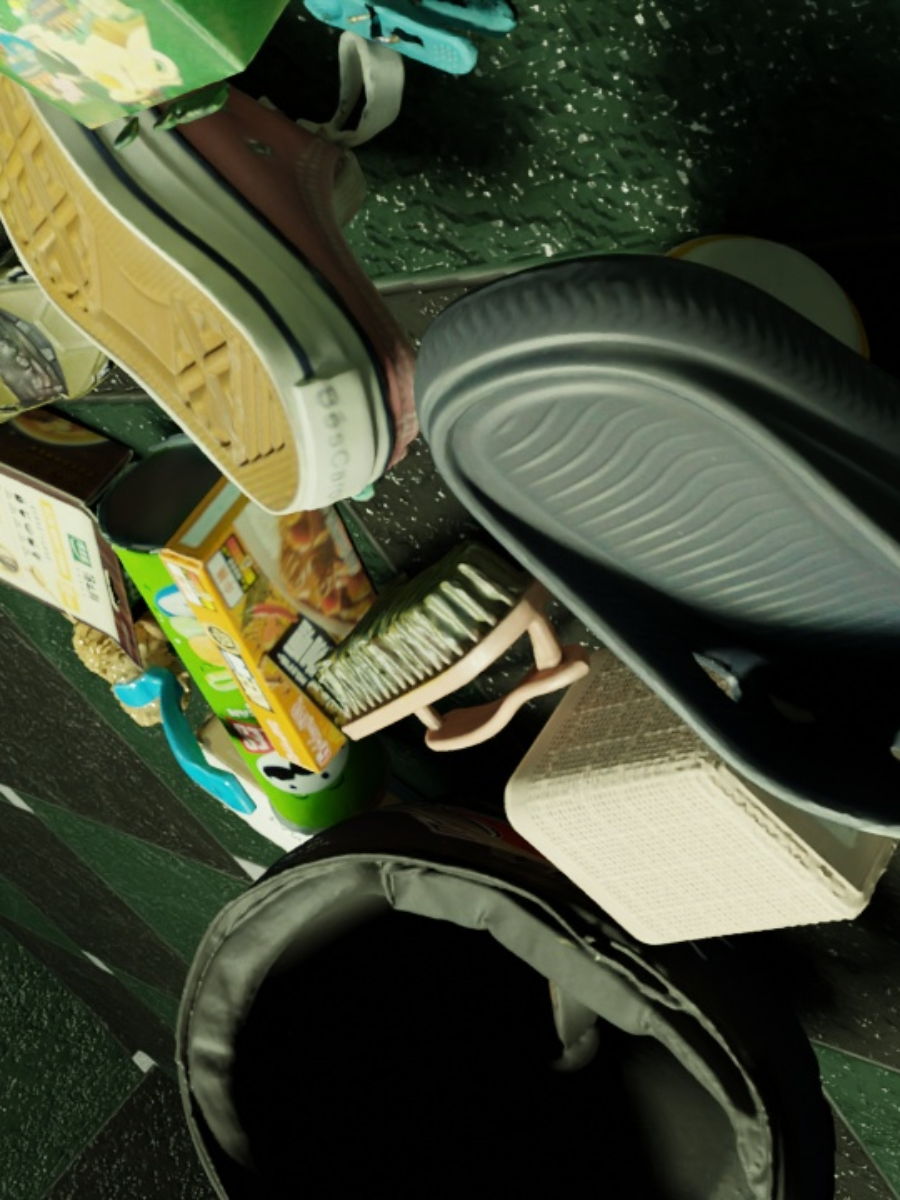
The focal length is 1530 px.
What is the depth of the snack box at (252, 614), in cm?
67.4
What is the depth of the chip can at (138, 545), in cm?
74.7
